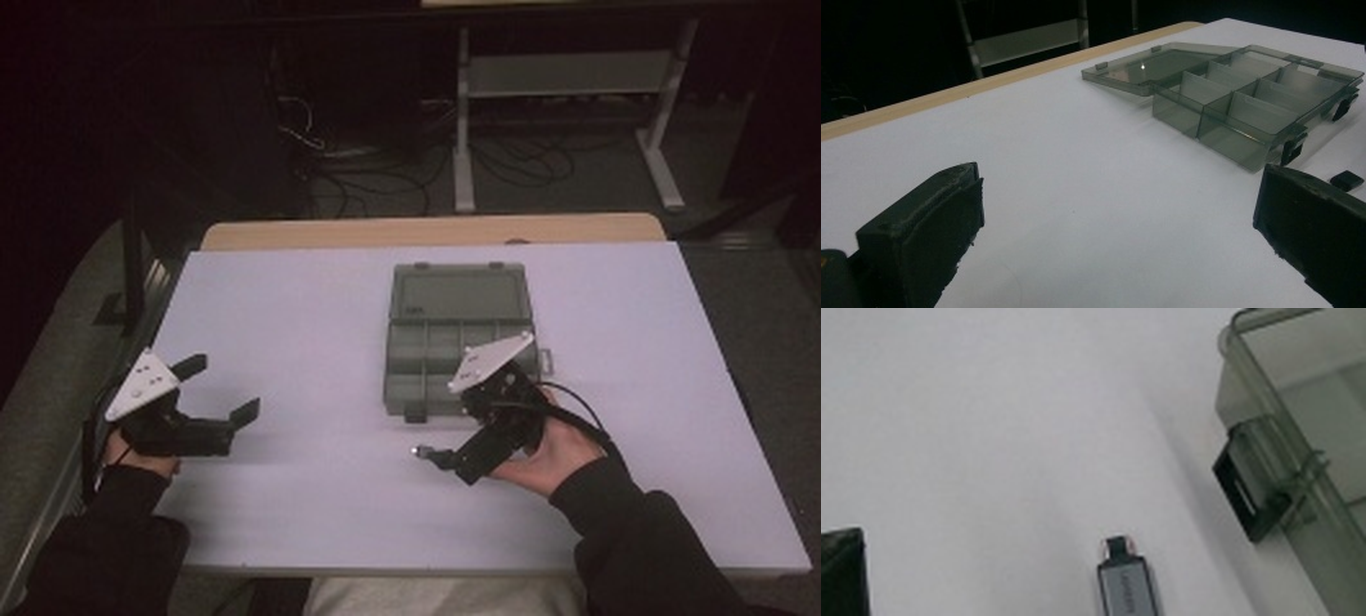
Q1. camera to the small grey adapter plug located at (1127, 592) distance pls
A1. 0.172 m

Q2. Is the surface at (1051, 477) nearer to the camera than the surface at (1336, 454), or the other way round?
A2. the surface at (1336, 454)

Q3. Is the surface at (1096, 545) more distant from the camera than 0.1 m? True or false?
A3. true

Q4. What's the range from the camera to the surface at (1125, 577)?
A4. 0.174 m

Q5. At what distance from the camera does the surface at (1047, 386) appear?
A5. 0.217 m

